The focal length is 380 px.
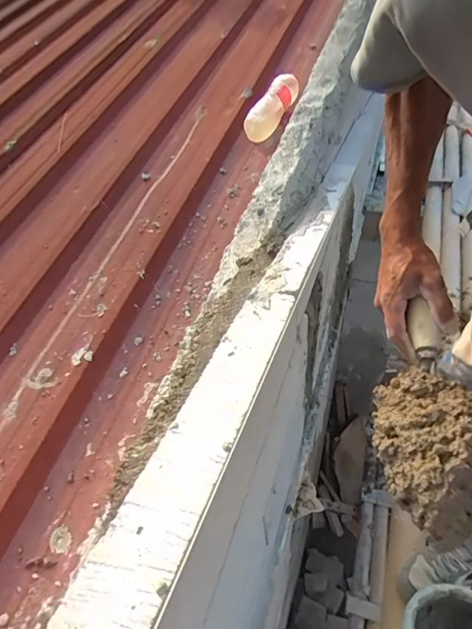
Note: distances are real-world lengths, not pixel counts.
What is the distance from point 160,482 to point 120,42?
2.228 metres

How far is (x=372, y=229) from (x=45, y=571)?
88.22 inches

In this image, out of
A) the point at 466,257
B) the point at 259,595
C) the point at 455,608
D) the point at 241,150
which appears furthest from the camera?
the point at 466,257

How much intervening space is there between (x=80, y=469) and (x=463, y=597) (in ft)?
2.551

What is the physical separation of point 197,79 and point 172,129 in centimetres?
39.2

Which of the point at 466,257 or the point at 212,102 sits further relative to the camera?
the point at 466,257

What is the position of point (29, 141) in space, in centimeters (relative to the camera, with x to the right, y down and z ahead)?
(-76.5, -64.1, 142.7)

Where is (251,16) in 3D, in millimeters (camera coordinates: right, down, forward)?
(83, -1550, 2002)

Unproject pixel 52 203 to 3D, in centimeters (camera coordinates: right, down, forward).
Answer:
(-53.8, -32.6, 112.7)

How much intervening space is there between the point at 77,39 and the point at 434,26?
244.3 centimetres

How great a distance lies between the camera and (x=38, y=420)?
71.8 centimetres

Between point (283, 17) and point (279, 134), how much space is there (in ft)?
3.856

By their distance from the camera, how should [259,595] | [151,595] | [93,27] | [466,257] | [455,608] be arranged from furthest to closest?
[93,27] → [466,257] → [259,595] → [455,608] → [151,595]

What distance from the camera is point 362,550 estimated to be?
85.53 inches

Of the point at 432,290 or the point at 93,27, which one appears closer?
the point at 432,290

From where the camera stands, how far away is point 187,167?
1218 millimetres

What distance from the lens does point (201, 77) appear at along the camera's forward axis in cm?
160.3

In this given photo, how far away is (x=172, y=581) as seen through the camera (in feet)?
1.052

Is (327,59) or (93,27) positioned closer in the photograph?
(327,59)

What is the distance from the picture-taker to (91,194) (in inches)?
44.72

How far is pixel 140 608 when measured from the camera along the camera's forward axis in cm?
30.5

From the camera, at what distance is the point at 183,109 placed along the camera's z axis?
145.7 centimetres

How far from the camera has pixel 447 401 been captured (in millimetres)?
382
